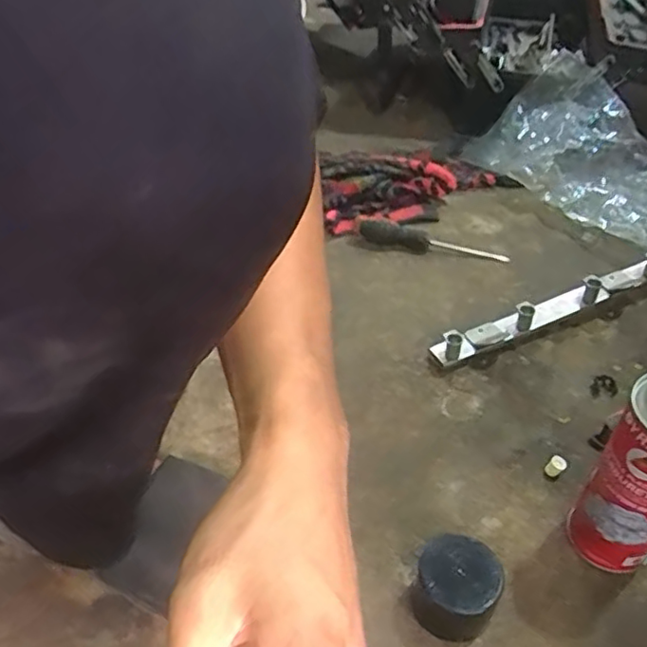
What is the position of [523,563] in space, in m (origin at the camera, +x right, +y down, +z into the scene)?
(0.156, 0.187, 0.464)

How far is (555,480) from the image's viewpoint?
51.8cm

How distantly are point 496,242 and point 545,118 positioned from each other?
22.5 cm

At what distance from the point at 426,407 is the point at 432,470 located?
0.073 metres

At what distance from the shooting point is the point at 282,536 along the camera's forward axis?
238 mm

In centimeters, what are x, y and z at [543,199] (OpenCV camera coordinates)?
(29.2, -16.2, 83.7)

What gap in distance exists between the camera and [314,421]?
0.280m

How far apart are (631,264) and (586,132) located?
257 millimetres

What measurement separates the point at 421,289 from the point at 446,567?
1.227ft

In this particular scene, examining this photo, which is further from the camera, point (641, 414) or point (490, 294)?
point (490, 294)

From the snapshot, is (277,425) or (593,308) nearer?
(277,425)

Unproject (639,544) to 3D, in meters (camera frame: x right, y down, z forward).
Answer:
(0.226, 0.157, 0.420)

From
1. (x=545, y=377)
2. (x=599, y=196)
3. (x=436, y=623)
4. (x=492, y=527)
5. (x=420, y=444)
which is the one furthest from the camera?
(x=599, y=196)

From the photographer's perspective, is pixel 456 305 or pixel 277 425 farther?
pixel 456 305

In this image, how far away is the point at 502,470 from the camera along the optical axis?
0.530m

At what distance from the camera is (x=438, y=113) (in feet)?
3.438

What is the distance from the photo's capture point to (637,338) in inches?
25.54

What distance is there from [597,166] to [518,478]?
0.516m

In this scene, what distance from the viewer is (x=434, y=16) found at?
0.936 metres

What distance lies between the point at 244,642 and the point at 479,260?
0.606 meters

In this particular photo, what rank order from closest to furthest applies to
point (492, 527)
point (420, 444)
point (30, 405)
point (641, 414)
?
point (30, 405) → point (641, 414) → point (492, 527) → point (420, 444)

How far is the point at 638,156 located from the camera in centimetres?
85.7

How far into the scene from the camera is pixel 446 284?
2.406ft
